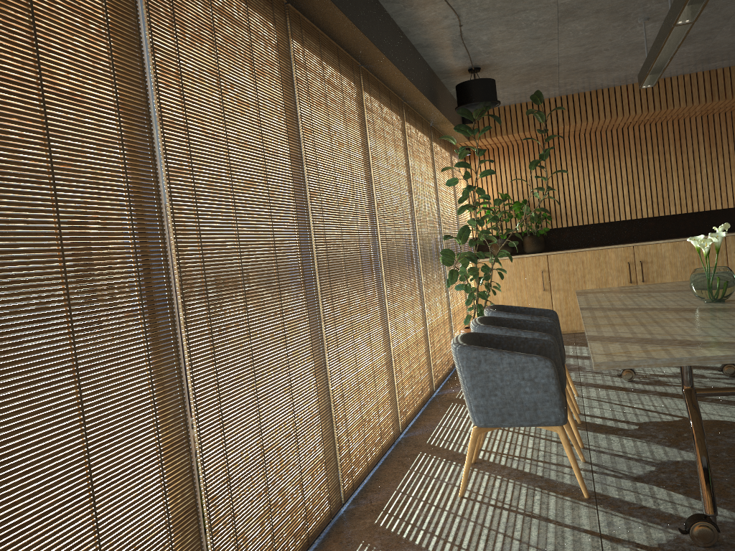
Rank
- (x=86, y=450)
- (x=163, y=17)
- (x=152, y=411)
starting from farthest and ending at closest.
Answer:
(x=163, y=17), (x=152, y=411), (x=86, y=450)

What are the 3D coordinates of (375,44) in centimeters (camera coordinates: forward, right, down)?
(472, 6, -172)

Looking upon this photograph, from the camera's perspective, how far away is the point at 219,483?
2.58m

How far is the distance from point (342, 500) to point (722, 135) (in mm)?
8591

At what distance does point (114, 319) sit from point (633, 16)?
5.79 m

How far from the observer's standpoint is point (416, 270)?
640cm

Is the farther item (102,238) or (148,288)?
(148,288)

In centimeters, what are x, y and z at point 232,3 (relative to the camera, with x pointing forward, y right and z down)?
(313, -66, -134)

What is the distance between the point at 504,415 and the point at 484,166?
291 inches

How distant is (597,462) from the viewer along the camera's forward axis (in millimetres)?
4196

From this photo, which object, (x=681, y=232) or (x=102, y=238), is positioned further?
(x=681, y=232)

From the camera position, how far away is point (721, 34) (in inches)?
274

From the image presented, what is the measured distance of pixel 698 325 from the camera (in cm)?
357

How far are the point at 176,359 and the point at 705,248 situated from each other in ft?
12.2

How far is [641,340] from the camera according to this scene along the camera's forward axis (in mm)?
3294

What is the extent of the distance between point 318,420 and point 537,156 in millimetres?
7867

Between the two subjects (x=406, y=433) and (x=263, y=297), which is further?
(x=406, y=433)

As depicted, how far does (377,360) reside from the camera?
4.82 m

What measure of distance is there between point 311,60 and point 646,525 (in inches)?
130

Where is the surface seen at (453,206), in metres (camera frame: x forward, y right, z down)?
(9.09, 1.24, -0.99)

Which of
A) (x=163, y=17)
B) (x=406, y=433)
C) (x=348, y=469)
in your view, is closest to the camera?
(x=163, y=17)

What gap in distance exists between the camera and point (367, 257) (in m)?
5.19

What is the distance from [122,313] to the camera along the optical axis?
6.97 ft
